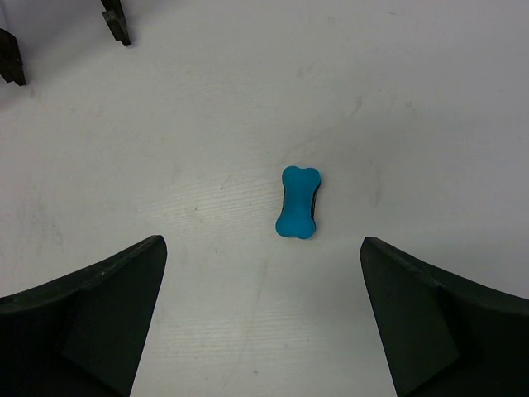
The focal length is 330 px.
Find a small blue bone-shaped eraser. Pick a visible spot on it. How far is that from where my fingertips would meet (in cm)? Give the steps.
Where the fingertips would meet: at (256, 238), depth ≈ 14.9 cm
Small blue bone-shaped eraser: at (302, 182), depth ≈ 32.1 cm
Ahead = object depth - fingertip depth = 32.1 - 14.9 = 17.2 cm
Right of the fingertips ≈ 4.2 cm
Down from the fingertips ≈ -3.4 cm
Distance = sqrt(ahead^2 + right^2 + down^2) = sqrt(17.2^2 + 4.2^2 + (-3.4)^2) = 18.0 cm
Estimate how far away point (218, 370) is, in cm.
33.6
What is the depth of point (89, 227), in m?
0.372
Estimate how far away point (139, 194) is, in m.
0.367
